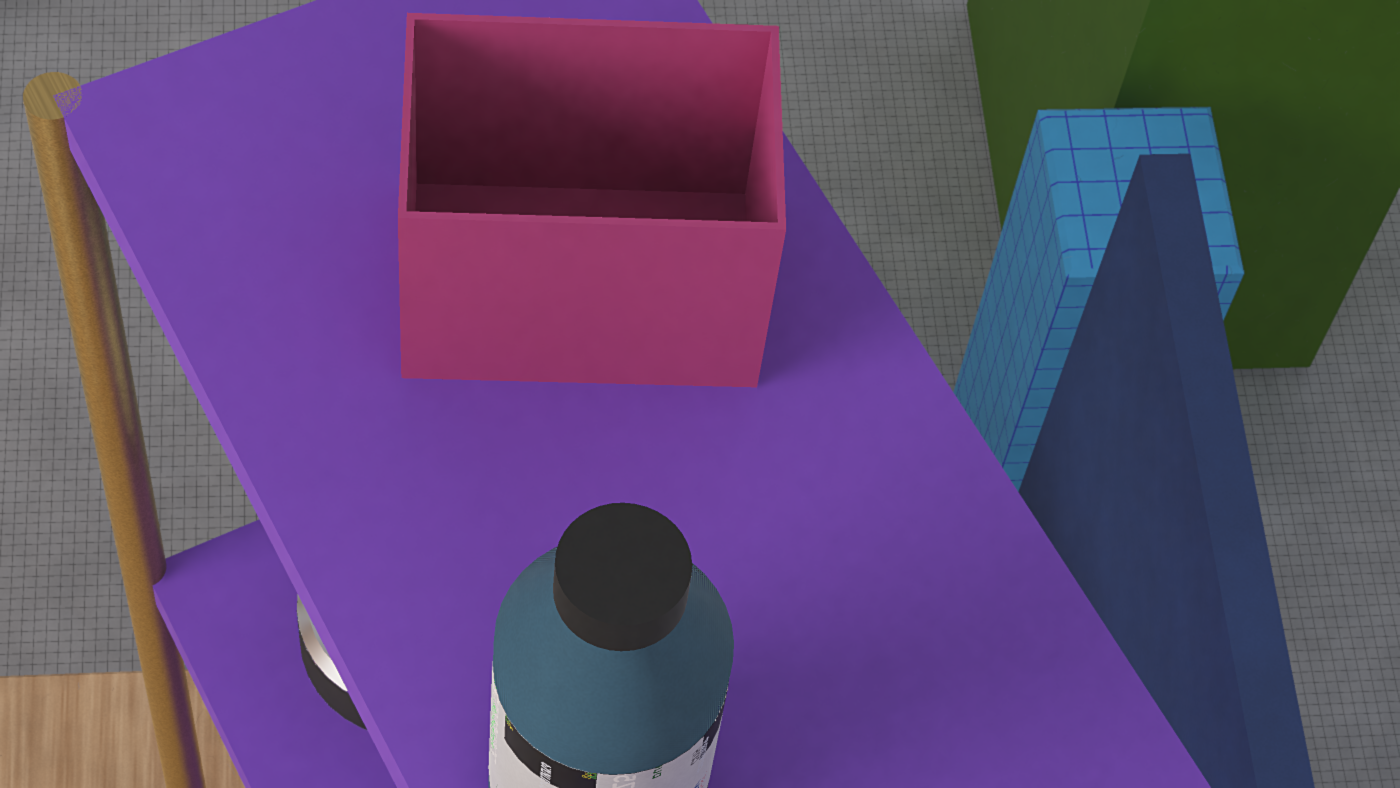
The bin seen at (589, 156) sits eighty-two centimetres from the camera.
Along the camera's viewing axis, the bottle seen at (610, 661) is sixty-four centimetres out.
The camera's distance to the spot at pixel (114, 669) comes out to two hundred nineteen centimetres.
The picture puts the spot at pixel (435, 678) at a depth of seventy-six centimetres.
